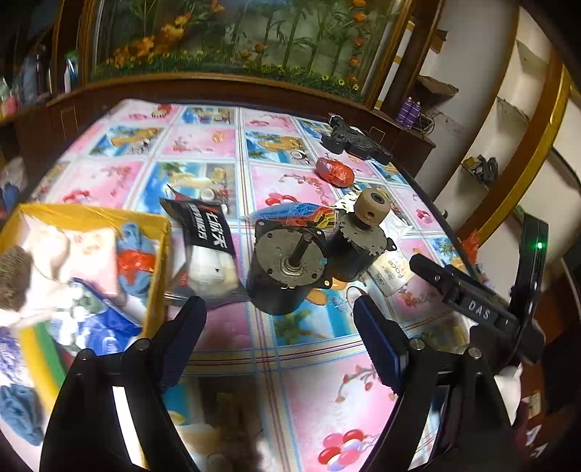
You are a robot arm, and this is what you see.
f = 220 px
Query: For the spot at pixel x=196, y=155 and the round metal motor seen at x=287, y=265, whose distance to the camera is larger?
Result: The spot at pixel x=196, y=155
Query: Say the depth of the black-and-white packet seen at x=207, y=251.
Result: Approximately 166 mm
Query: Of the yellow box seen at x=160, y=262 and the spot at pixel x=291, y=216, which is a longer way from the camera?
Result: The spot at pixel x=291, y=216
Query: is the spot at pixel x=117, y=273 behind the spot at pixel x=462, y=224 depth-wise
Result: No
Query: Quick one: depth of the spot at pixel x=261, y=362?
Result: Approximately 158 mm
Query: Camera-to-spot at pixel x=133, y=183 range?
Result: Approximately 249 mm
